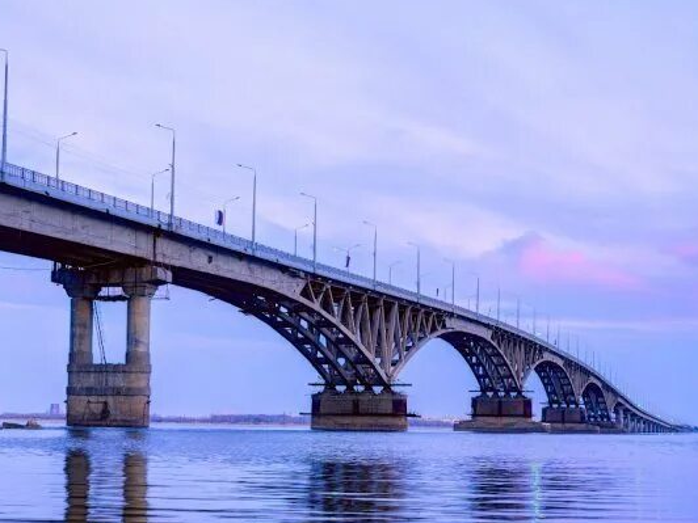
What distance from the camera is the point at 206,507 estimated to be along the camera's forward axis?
14553mm

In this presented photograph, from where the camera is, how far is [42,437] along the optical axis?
57299mm

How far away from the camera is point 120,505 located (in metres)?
14.4

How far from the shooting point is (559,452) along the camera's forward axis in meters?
54.5

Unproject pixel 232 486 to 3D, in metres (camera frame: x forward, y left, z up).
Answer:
(19.61, 1.76, -3.41)

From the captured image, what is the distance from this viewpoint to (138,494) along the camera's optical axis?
16606mm

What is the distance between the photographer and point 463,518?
46.3 ft

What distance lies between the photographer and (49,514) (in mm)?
12755

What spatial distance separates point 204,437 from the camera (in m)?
71.4

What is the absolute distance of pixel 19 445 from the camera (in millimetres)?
41903
